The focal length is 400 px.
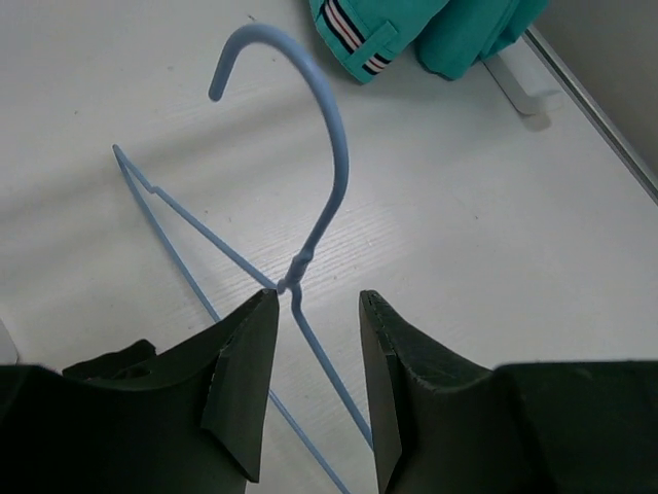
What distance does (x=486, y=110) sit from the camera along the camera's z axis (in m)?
0.387

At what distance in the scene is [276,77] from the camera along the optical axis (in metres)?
0.364

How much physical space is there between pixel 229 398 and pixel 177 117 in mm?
310

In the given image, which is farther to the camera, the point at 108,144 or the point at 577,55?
the point at 577,55

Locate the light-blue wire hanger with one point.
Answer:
(333, 133)

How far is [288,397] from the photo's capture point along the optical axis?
27.6cm

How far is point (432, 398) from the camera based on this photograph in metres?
0.043

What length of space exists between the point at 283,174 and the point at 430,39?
0.614 feet

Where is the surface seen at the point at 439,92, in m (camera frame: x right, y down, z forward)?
(0.104, -0.155, 0.386)

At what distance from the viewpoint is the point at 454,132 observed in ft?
1.222

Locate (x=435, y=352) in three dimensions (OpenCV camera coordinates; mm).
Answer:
(22, 21, 86)

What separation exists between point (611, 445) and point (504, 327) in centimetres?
31.2

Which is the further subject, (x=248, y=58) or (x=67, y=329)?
(x=248, y=58)

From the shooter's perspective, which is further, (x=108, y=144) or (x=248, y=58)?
(x=248, y=58)

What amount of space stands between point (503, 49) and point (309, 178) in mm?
239

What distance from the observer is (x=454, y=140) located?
1.211ft

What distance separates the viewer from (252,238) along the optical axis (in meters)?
0.310

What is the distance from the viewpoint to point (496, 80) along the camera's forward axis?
1.319 feet
